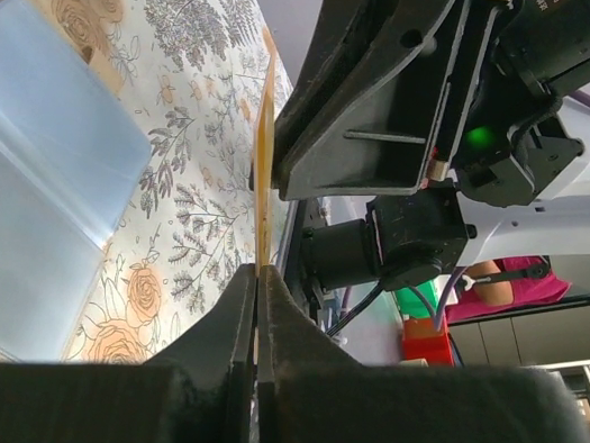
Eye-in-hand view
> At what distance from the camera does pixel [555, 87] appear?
0.277 meters
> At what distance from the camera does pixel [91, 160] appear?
0.214 meters
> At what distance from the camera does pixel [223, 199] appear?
0.355 meters
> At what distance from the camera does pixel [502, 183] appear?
0.319 meters
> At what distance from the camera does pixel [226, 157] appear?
0.379 meters
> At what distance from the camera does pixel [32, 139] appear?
0.189 meters
